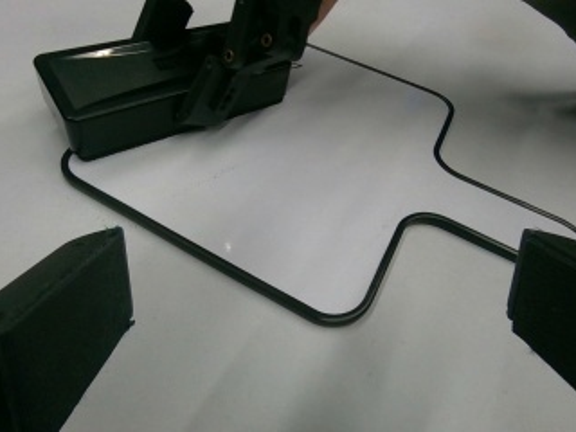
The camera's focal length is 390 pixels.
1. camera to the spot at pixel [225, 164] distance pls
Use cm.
20.3 cm
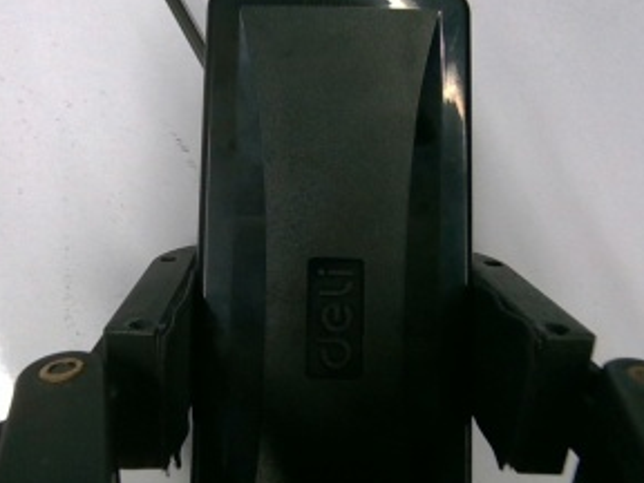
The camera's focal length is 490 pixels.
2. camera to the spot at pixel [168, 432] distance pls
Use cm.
6.5 cm
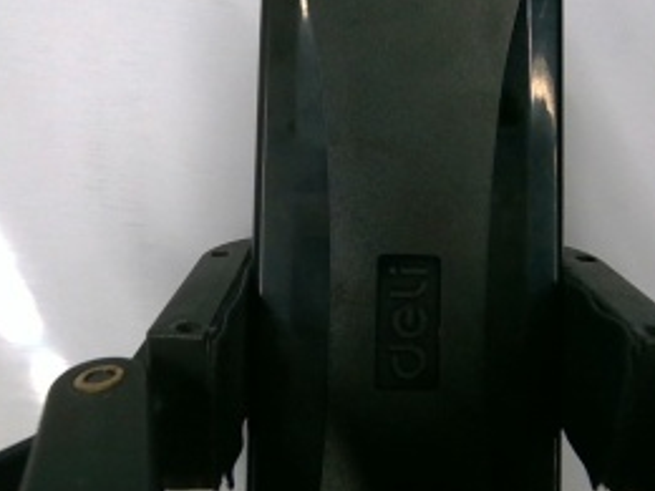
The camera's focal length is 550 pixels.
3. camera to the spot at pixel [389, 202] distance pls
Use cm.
7.6 cm
